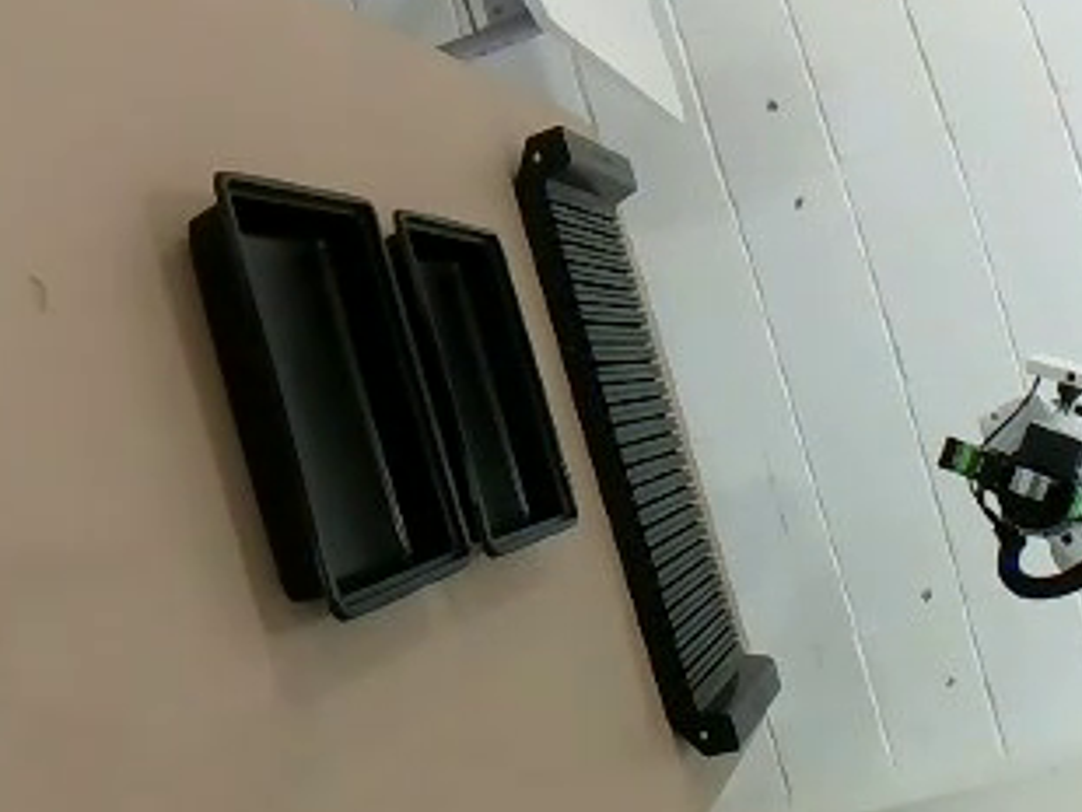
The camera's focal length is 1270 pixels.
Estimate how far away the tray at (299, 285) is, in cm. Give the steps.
Real size ≈ 18.6 cm
Opposite edges: (268, 184), (385, 602)
Size in the image = √((385 - 268)² + (602 - 184)²) = 434 px
Distance = focal length × real size / size in the image = 1270 × 18.6 / 434 = 54.4 cm
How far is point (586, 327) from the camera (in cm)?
90.3
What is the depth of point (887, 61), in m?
2.02
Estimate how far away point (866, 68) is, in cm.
202.8
